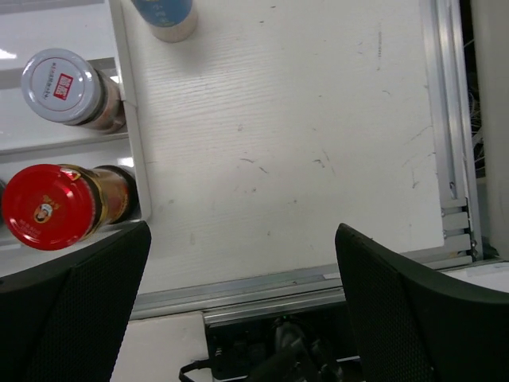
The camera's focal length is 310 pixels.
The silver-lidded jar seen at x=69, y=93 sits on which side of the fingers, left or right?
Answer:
left
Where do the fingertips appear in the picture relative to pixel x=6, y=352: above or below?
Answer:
above
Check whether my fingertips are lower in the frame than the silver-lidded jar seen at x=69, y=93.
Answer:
yes
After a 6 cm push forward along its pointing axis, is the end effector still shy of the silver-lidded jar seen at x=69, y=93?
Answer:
yes
